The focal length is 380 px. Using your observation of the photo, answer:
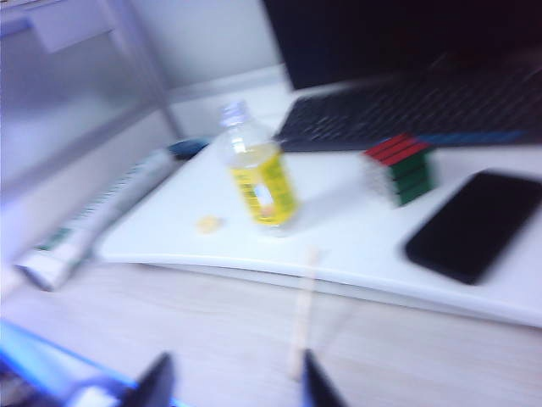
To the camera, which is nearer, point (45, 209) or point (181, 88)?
point (45, 209)

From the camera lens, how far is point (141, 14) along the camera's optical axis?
3.055 feet

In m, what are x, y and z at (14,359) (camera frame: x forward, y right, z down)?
(0.568, -0.386, 0.232)

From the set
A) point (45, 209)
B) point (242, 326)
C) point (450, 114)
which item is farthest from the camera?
point (45, 209)

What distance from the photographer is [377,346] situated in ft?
1.26

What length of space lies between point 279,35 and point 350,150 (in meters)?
0.25

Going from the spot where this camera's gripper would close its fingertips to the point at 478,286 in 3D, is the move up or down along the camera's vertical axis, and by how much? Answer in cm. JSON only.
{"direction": "down", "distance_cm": 3.5}

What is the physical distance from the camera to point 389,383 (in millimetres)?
350

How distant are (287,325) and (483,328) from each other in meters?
0.20

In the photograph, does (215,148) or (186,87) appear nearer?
(215,148)

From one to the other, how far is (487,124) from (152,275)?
537mm

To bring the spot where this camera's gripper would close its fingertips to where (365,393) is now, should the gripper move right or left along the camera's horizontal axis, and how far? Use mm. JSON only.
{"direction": "right", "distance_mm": 90}

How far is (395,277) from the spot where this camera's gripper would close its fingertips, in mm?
307

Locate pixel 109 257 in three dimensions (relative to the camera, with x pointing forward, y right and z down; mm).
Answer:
(613, -263, 87)

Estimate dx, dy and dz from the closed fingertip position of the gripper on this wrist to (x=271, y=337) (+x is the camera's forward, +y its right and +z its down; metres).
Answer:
(0.345, 0.004, 0.117)

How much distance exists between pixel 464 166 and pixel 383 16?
0.858 ft

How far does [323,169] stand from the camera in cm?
60.4

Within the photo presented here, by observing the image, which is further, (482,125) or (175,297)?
(175,297)

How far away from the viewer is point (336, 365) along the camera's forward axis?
0.38m

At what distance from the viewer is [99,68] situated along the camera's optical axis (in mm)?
917

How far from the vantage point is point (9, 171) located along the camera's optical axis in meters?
0.76

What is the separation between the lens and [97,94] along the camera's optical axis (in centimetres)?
91.3

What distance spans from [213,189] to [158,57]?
0.50m

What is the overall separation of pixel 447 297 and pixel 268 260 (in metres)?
0.20

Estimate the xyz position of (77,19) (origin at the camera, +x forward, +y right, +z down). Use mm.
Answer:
(854, -438, -403)

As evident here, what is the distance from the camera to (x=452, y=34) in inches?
21.42

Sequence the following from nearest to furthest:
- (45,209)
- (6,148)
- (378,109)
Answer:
(378,109) < (6,148) < (45,209)
